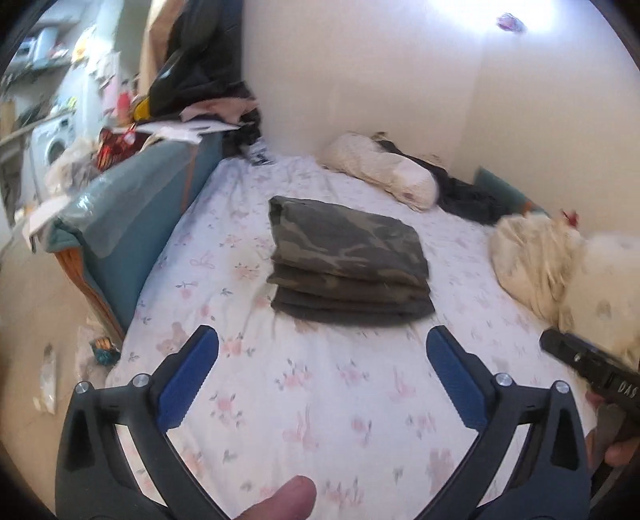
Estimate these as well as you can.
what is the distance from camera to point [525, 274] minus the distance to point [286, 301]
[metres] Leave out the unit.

0.149

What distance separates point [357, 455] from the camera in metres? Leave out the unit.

0.241

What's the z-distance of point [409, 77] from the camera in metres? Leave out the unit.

1.143

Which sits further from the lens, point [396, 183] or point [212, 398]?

point [396, 183]

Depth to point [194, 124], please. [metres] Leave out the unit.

0.631

